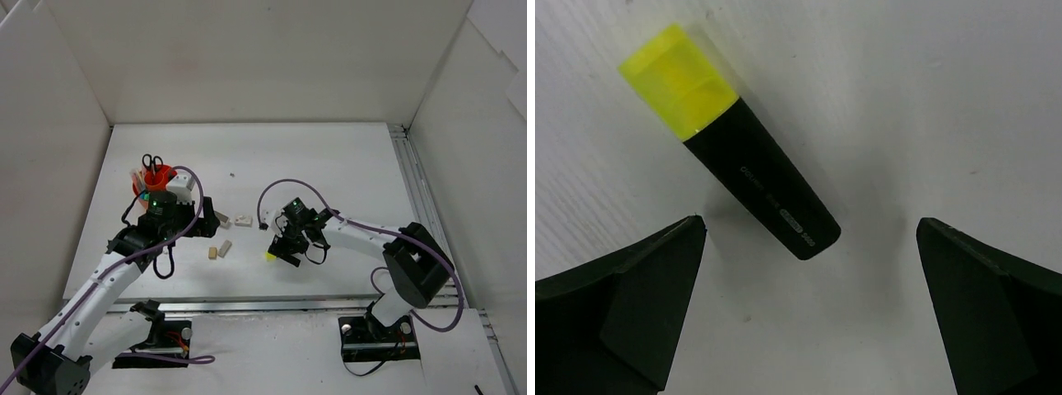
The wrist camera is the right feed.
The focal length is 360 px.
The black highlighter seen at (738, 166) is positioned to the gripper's left.
